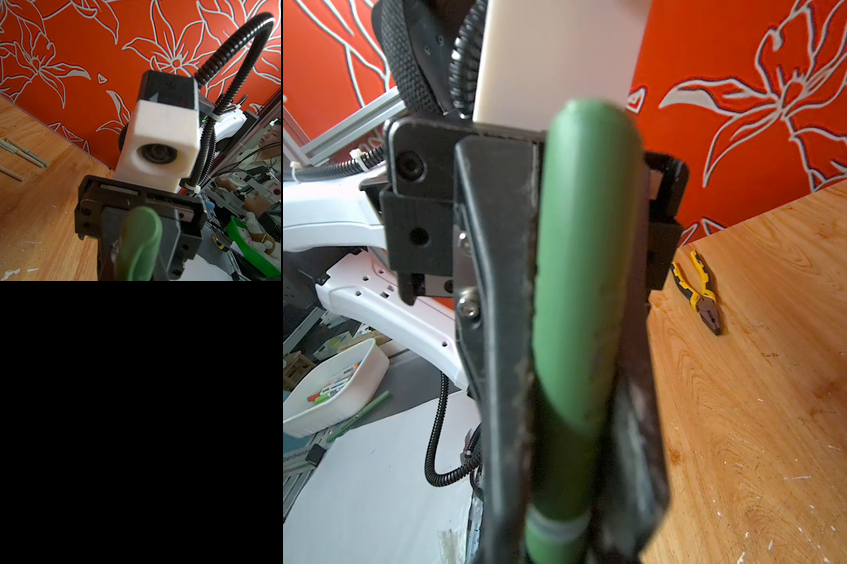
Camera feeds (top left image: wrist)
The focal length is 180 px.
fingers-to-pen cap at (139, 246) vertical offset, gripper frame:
up 3 cm
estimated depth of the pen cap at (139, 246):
7 cm
